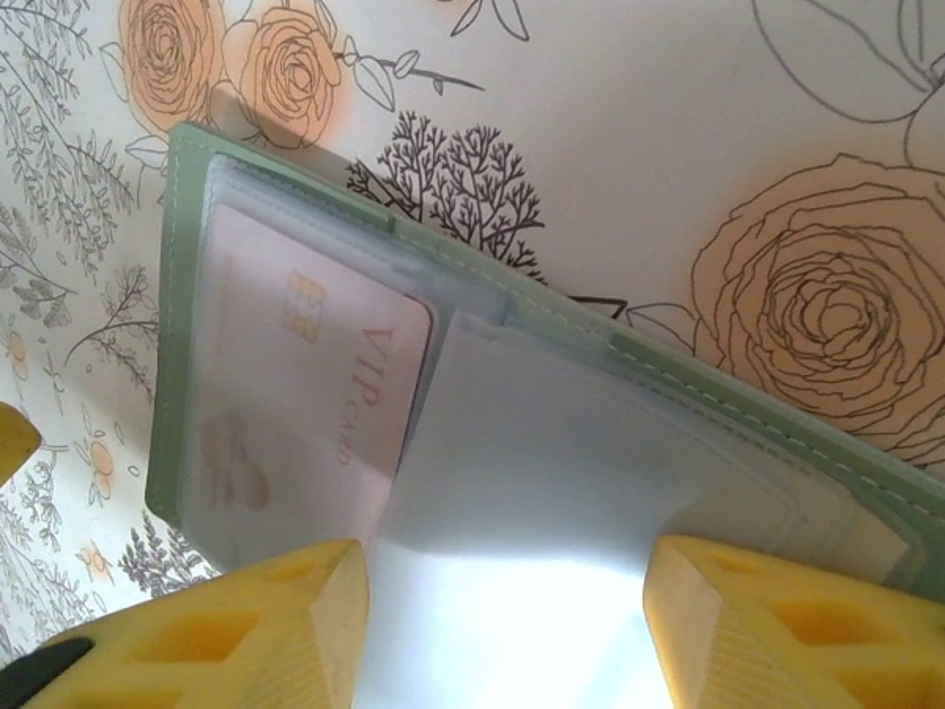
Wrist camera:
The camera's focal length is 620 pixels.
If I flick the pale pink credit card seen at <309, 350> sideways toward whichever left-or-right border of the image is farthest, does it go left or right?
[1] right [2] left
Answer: [1]
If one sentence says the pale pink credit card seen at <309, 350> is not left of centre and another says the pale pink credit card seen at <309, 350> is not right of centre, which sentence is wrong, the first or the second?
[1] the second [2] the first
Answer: [2]
